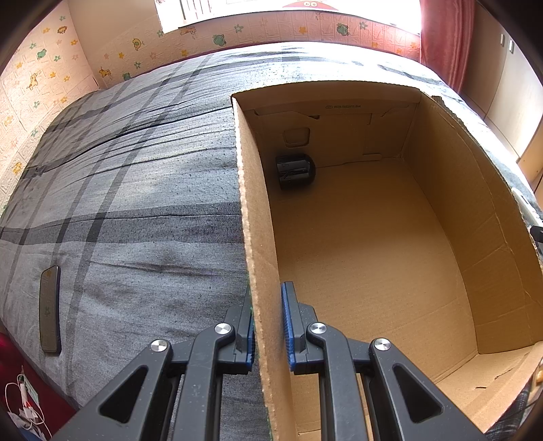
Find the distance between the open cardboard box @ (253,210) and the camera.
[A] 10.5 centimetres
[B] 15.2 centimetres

A

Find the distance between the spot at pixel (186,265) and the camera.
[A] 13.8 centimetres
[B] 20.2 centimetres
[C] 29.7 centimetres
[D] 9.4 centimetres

B

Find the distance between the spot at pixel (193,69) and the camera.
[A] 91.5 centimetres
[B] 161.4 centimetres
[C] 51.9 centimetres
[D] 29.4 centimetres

C

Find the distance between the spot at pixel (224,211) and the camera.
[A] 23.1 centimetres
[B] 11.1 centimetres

A

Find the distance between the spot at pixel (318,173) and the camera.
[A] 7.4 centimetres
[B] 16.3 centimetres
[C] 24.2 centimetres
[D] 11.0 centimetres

C

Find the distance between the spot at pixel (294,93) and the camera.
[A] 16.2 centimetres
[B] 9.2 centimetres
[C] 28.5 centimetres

A

